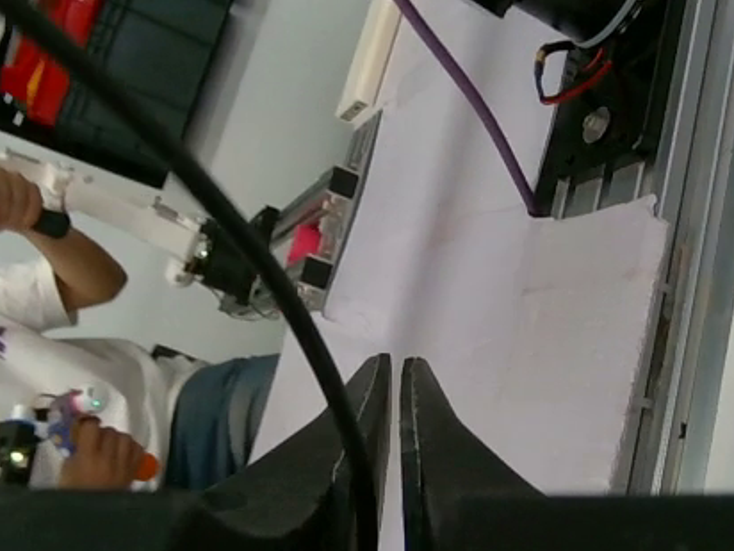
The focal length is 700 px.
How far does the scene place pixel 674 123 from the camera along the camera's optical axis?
307 millimetres

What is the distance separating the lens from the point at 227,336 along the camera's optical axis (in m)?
2.203

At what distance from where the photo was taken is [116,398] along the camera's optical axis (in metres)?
1.078

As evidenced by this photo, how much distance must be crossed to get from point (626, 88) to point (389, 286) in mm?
294

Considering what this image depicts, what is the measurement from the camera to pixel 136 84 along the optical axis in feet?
7.159

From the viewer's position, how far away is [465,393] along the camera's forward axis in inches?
15.83

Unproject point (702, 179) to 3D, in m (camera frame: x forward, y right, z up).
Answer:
(0.282, 0.141, 0.040)

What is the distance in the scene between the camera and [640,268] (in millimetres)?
294

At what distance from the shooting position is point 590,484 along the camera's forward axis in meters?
0.276

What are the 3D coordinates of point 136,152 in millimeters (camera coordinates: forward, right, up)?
(2182, -695, 371)

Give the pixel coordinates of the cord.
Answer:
(123, 86)

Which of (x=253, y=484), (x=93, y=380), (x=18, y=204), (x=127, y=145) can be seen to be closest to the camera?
(x=253, y=484)

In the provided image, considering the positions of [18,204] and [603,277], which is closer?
[603,277]

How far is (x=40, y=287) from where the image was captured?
1.112m

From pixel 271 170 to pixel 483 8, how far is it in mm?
2030

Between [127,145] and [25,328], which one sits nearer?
[25,328]

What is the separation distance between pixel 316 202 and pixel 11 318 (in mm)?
573

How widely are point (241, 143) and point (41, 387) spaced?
1.375 m
